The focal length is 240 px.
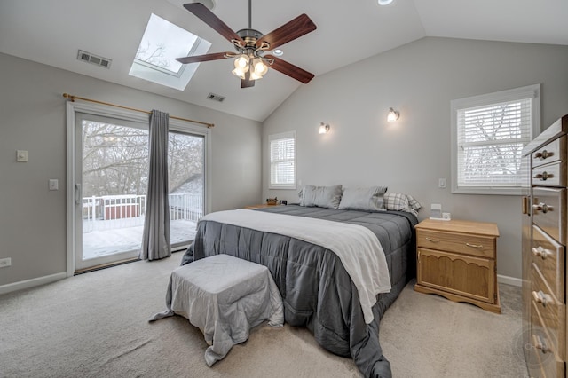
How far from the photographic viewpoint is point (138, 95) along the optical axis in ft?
11.7

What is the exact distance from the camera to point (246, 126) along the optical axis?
5.08 m

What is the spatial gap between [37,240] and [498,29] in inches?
220

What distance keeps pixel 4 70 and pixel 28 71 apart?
19 cm

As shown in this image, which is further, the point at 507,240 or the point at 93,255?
the point at 93,255

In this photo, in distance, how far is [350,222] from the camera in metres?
2.48

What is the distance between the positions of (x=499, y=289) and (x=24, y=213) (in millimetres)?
5357

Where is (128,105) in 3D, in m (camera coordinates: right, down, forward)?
(-2.26, -1.22, 3.46)

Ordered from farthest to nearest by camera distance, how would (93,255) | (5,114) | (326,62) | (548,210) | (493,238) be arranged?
1. (326,62)
2. (93,255)
3. (5,114)
4. (493,238)
5. (548,210)

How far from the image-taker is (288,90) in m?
4.68

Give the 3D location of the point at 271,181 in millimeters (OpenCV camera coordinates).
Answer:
(-285, -167, 5258)

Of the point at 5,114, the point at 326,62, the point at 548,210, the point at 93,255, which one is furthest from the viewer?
the point at 326,62

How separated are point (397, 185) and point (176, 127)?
3639 millimetres

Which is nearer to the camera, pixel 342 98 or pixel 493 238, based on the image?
pixel 493 238

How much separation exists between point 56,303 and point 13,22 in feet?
9.30

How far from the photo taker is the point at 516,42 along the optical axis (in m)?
2.59

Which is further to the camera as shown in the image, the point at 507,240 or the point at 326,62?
the point at 326,62

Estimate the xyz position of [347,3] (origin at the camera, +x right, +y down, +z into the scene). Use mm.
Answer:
(722, -2115, 2703)

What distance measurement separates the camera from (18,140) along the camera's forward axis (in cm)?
264

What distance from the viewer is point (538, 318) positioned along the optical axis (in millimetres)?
1171

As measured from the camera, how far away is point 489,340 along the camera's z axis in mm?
1777

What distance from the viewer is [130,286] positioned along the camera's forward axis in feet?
8.94

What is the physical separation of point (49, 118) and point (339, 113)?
13.1 feet
